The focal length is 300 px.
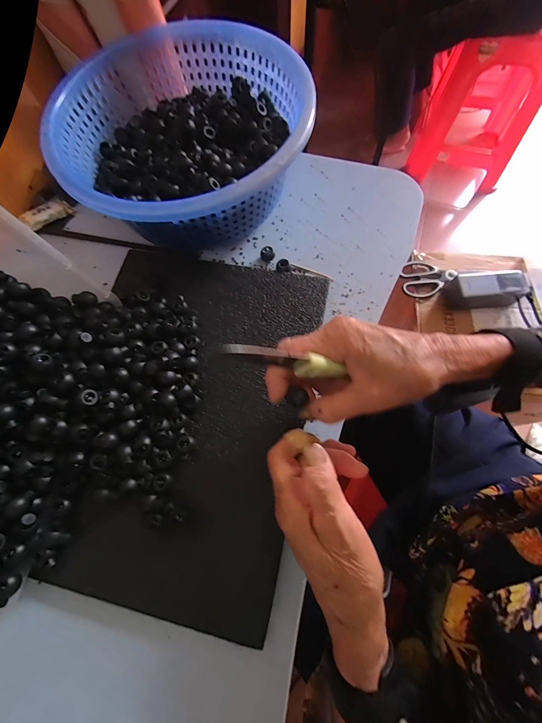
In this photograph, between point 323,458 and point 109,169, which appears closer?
point 323,458

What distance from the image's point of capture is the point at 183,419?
0.924 feet

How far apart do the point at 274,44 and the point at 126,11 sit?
17.8 centimetres

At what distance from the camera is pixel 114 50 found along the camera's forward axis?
13.74 inches

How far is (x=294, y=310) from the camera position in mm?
323

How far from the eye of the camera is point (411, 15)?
105.2 centimetres

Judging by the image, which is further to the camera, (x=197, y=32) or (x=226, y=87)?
(x=226, y=87)

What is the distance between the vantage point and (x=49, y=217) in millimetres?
390

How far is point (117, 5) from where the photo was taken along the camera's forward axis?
1.111ft

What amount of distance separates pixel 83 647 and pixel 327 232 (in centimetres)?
46.6

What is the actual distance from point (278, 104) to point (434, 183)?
1.35 m

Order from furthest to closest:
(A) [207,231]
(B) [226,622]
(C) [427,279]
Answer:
(C) [427,279]
(A) [207,231]
(B) [226,622]

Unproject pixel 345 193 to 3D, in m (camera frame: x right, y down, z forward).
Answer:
(0.098, -0.220, 0.390)

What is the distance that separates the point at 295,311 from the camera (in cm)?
32.3

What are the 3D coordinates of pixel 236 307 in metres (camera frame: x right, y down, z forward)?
(-0.038, -0.059, 0.330)

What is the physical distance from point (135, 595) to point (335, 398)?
0.23 metres

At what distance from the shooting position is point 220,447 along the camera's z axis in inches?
11.03

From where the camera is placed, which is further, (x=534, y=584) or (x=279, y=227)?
(x=279, y=227)

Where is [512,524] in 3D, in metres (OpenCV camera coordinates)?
(0.201, 0.135, 0.247)

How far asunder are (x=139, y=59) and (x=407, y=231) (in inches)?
15.23

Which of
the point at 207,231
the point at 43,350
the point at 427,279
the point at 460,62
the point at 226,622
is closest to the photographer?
the point at 226,622

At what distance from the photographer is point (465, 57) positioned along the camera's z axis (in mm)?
1102

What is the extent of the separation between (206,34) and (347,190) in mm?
240
